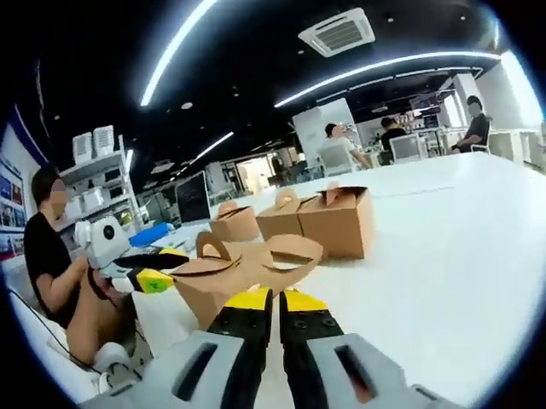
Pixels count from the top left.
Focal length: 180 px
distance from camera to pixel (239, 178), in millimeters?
around 5133 millimeters
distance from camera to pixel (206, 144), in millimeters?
around 4874 millimeters
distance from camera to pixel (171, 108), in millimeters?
around 2571 millimeters
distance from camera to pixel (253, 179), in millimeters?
around 5236 millimeters
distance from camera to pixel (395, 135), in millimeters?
around 1916 millimeters
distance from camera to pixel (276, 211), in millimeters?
around 317 millimeters
